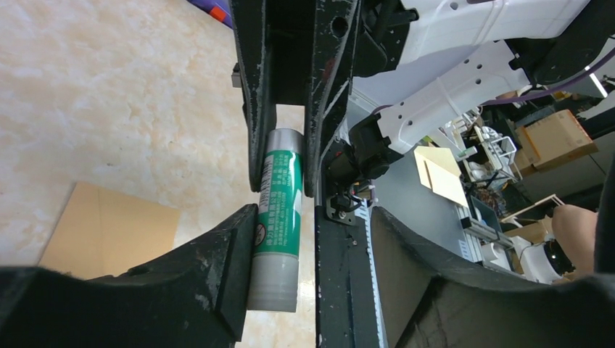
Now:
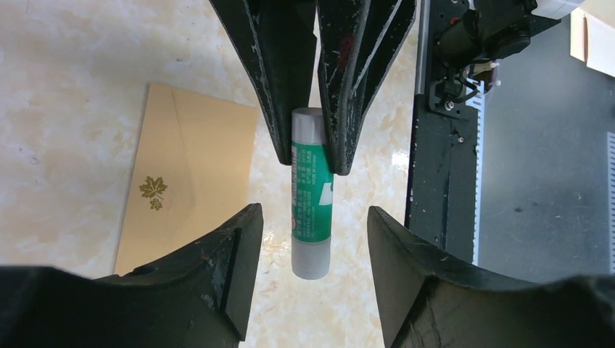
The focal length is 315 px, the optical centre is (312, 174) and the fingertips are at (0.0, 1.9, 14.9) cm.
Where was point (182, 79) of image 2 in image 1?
[110, 180]
